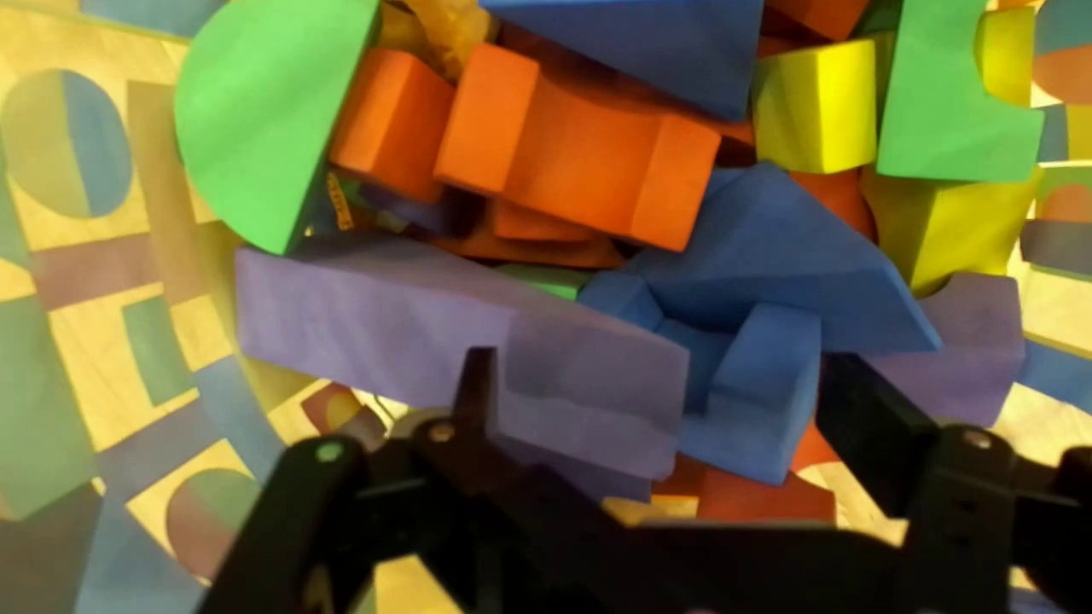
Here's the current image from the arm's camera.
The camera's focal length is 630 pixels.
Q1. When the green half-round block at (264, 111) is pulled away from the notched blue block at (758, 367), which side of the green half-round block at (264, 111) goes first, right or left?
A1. left

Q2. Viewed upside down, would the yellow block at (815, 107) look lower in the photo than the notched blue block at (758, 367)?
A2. yes

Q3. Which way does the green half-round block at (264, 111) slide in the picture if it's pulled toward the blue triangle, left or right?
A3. right

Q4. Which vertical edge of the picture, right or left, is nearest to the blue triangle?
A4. right

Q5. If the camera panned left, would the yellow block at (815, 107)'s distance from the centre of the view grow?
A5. yes

